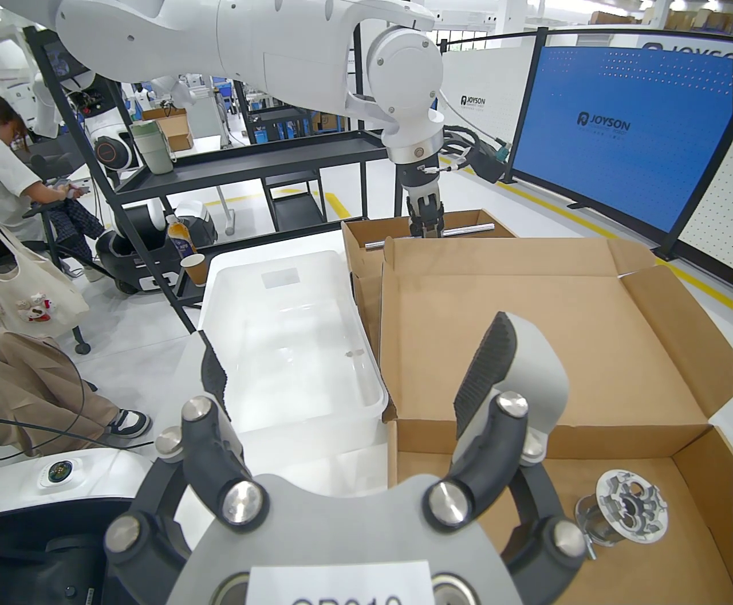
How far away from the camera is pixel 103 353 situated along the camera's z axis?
124.5 centimetres

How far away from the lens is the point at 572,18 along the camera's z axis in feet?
9.265

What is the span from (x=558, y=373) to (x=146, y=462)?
2.470 ft

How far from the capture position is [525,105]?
1.834m

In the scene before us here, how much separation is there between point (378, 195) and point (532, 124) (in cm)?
119.4

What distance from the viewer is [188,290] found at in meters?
1.028

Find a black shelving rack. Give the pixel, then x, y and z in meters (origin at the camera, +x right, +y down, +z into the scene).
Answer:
(251, 160), at (-0.304, -0.387, 0.789)

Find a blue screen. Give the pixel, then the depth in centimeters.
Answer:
(607,132), 149.4 centimeters

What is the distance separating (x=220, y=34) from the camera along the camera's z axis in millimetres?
224

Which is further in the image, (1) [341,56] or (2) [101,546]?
(2) [101,546]

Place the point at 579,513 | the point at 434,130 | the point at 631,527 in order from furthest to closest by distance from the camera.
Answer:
the point at 434,130 > the point at 579,513 > the point at 631,527

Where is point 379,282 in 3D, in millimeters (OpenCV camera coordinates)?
(33, -19, 423)

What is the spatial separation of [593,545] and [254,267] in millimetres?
522

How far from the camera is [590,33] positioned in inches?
54.36

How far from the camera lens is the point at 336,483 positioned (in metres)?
0.283

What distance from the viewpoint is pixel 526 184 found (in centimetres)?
221.1

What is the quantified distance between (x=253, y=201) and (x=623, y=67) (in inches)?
104.67

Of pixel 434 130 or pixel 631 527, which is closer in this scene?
pixel 631 527

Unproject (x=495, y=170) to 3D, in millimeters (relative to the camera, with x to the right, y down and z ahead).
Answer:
(194, -176, 382)
